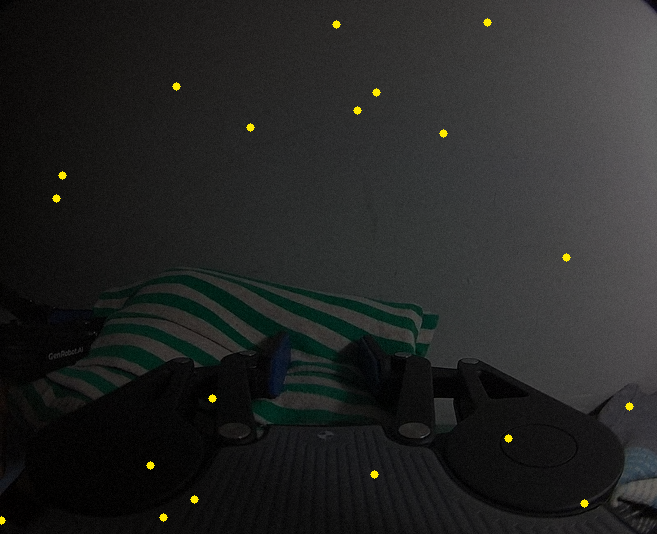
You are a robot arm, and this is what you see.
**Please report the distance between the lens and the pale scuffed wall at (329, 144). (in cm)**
22.2cm

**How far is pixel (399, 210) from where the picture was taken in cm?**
23.2cm

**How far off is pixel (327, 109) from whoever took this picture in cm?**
21.0cm

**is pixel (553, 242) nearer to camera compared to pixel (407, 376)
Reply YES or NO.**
NO

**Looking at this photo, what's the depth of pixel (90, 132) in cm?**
25.9cm

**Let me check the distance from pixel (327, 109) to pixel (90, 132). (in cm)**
29.0cm

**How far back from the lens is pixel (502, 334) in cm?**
25.4cm

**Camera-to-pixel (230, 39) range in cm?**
19.5cm

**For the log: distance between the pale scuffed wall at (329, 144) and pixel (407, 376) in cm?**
18.9cm

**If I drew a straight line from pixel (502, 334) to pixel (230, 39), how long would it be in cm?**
36.2cm

